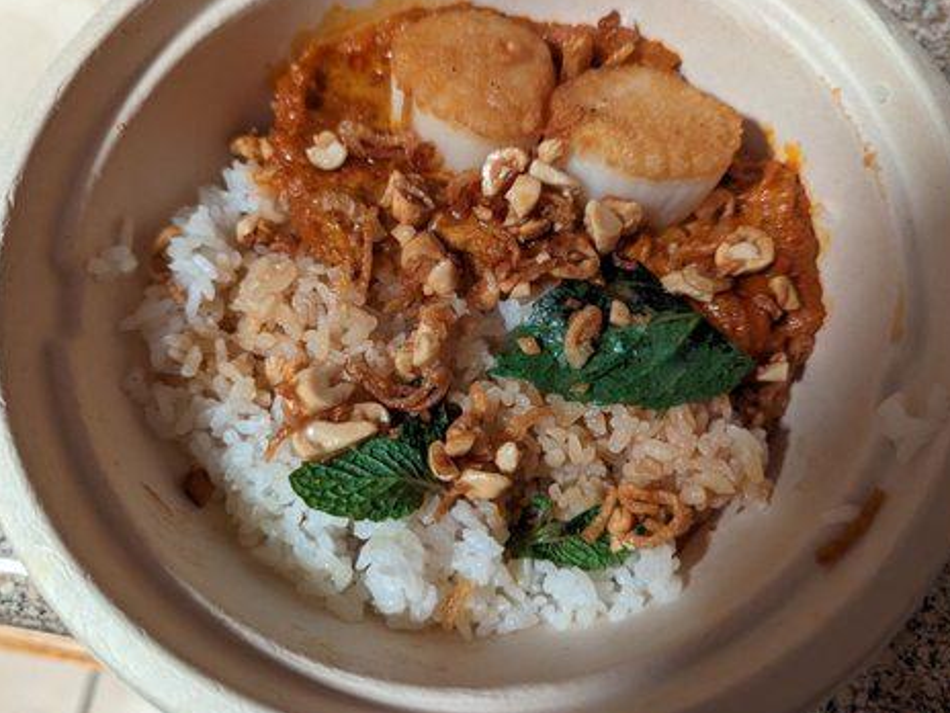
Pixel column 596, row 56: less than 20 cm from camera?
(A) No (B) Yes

(A)

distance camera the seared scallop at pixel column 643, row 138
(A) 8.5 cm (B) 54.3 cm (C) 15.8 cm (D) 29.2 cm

(D)

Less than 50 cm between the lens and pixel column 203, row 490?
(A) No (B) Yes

(B)

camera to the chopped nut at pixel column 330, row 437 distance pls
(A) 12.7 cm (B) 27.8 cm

(B)

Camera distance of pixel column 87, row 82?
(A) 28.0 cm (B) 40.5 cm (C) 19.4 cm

(A)

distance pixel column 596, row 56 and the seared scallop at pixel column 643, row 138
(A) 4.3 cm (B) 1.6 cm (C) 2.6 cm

(C)

